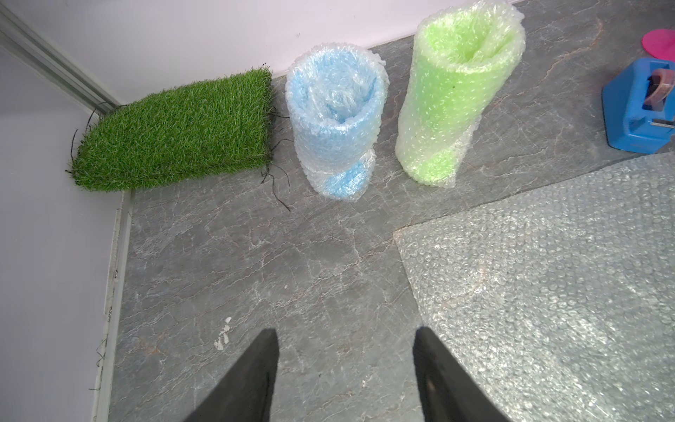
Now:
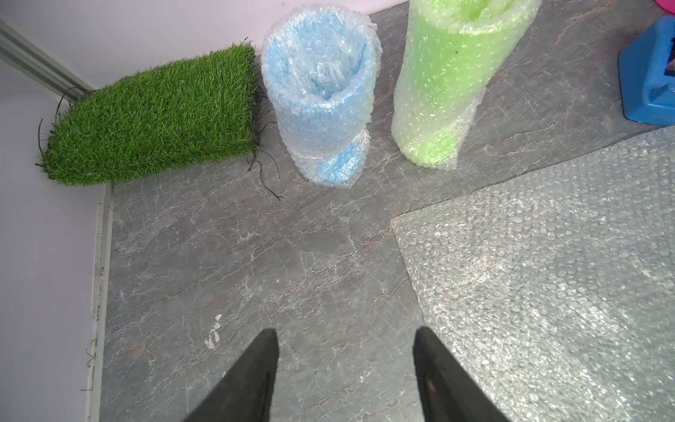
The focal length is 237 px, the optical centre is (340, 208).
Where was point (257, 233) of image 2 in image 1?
[267, 241]
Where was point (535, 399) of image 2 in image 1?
[529, 406]
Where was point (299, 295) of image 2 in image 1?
[306, 300]
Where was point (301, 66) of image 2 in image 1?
[319, 93]
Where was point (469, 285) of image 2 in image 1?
[466, 296]
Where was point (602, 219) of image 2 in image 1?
[590, 238]
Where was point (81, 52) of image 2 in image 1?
[114, 72]
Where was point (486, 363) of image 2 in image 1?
[483, 370]
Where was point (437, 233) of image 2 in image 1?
[436, 246]
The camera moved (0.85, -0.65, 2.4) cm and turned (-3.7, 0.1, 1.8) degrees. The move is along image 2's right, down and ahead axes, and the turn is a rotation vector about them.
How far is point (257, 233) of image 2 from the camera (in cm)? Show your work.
Match in image 1: (267, 241)
Lens distortion: small
With the camera's turn undone = (267, 241) rotated by (3.7, -0.1, -1.8) degrees = (268, 228)
Disparity in x = 268 - 257 = 11 px
Pixels from centre = 268 - 340 = -72 px
Depth = (focal length * move right - pixels from centre * move ahead) / disparity = (237 * 0.85 - (-72) * 2.4) / 11 = (201.45 - (-172.8)) / 11 = 374.25 / 11 = 34.0 cm
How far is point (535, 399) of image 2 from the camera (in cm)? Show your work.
Match in image 1: (529, 406)
Lens distortion: small, but non-square pixels can throw off triangulation
Estimated depth: about 23.5 cm
